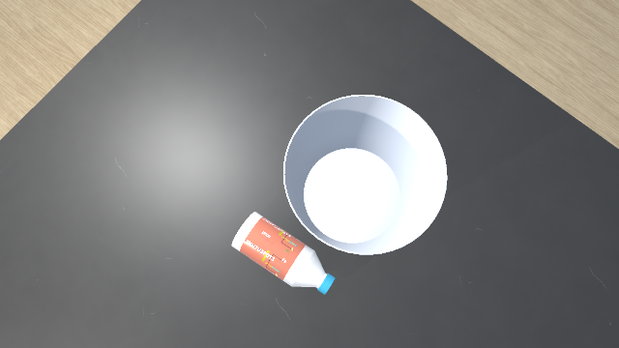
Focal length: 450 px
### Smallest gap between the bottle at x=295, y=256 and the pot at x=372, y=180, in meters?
roughly 0.025 meters

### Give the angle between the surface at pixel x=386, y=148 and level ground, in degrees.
roughly 82°

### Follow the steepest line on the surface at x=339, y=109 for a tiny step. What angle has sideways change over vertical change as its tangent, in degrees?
roughly 5°

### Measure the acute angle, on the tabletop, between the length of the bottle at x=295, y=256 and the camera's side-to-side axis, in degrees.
roughly 33°

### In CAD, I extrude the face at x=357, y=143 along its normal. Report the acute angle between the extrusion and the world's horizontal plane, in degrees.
roughly 9°

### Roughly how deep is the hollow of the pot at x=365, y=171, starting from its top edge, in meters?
roughly 0.181 meters

